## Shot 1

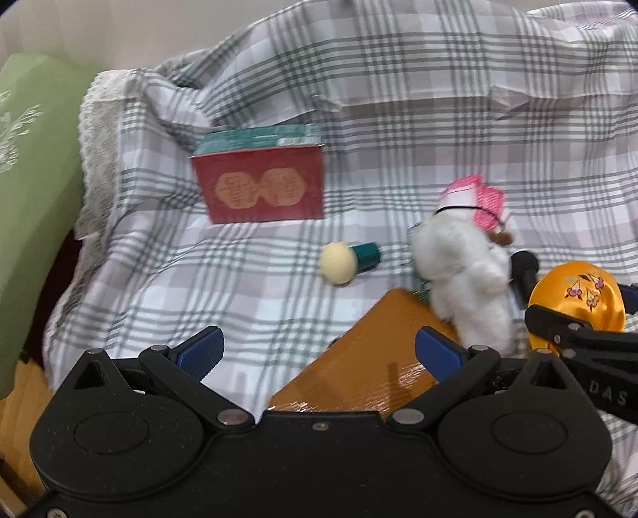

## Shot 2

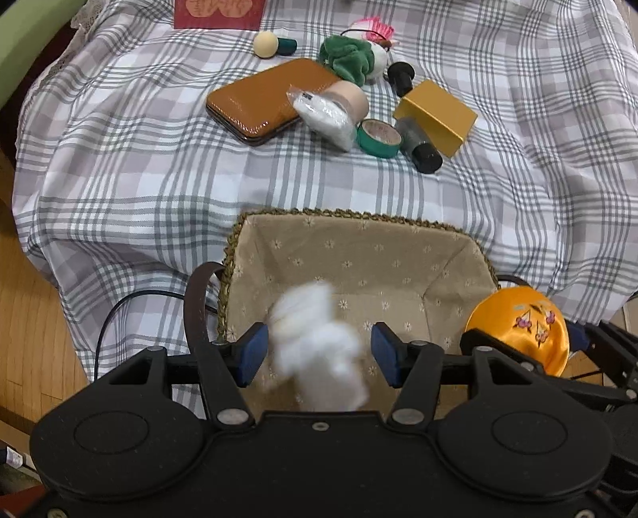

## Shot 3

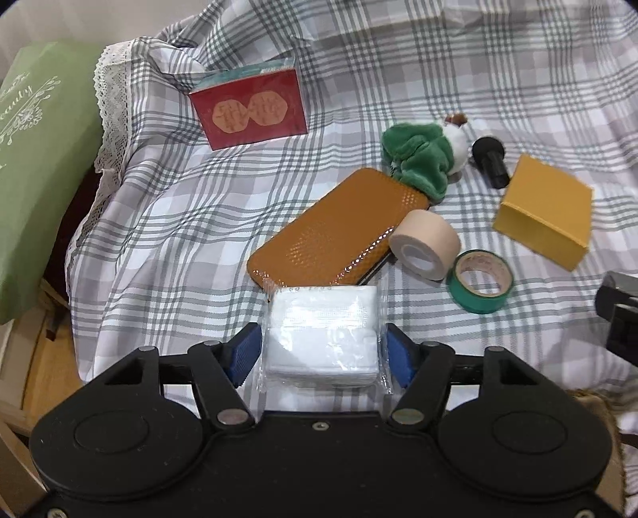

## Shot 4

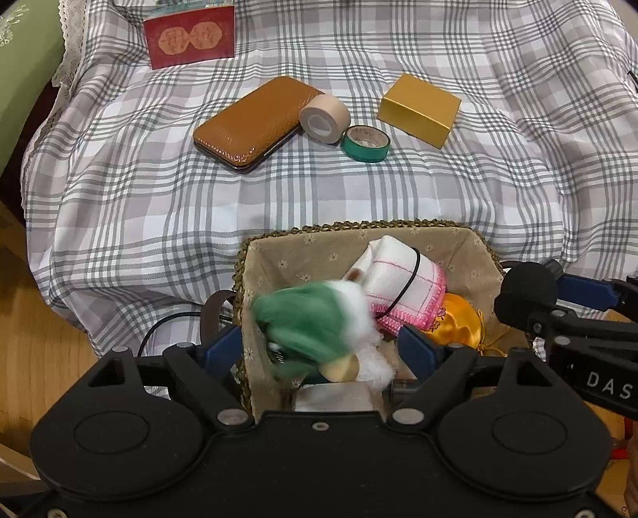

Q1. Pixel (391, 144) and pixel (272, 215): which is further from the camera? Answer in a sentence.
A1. From the camera's viewpoint, the farther of pixel (391, 144) and pixel (272, 215) is pixel (391, 144).

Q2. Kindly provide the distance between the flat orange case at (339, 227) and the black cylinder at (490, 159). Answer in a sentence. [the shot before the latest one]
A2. The flat orange case at (339, 227) and the black cylinder at (490, 159) are 6.7 inches apart.

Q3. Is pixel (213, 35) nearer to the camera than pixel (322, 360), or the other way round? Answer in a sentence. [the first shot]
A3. Of pixel (322, 360) and pixel (213, 35), the one in front from the camera's view is pixel (322, 360).

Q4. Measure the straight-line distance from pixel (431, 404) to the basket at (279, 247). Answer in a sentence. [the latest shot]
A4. Measured point to point, pixel (431, 404) and the basket at (279, 247) are 7.7 inches apart.

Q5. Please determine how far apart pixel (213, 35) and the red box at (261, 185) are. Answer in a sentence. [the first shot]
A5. Measured point to point, pixel (213, 35) and the red box at (261, 185) are 9.3 inches apart.

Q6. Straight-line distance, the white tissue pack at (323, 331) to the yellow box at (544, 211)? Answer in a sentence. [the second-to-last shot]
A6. The distance separating the white tissue pack at (323, 331) and the yellow box at (544, 211) is roughly 7.6 inches.

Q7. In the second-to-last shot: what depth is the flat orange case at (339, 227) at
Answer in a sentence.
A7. The flat orange case at (339, 227) has a depth from the camera of 9.2 inches.

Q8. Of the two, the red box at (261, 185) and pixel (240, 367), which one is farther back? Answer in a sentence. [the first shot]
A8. When the red box at (261, 185) and pixel (240, 367) are compared by camera distance, the farther is the red box at (261, 185).

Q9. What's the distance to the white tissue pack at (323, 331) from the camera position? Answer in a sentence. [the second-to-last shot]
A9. By my estimate, the white tissue pack at (323, 331) is 5.6 inches from the camera.

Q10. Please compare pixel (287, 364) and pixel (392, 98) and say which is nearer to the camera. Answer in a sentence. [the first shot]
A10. Pixel (287, 364) and pixel (392, 98) differ in depth, and the closer of them is pixel (287, 364).

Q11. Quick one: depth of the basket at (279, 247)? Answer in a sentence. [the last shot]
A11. Relative to the camera, the basket at (279, 247) sits at a depth of 9.6 inches.

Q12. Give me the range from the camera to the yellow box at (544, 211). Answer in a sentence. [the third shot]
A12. Looking through the camera, the yellow box at (544, 211) is about 7.3 inches away.

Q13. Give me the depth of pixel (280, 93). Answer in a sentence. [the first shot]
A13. The depth at pixel (280, 93) is 12.0 inches.

